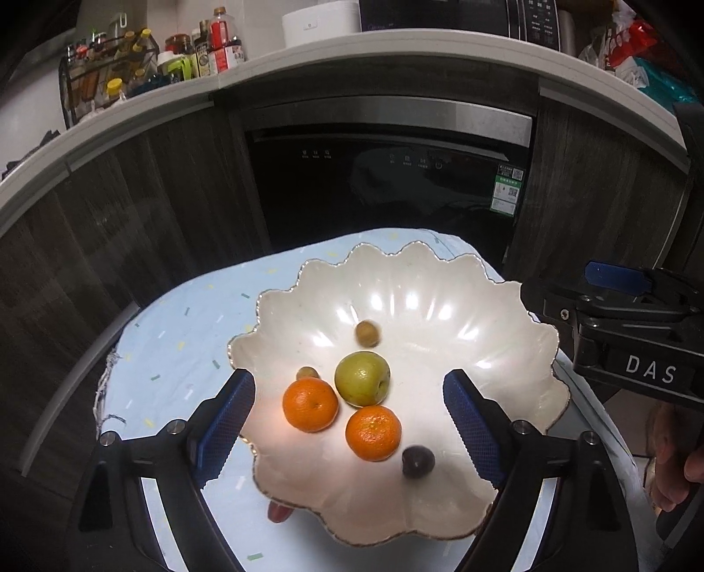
the dish near (506,308) observed depth: 231 mm
the red fruit near (278,513) observed depth: 157 mm
the surface at (528,322) observed depth: 208 mm
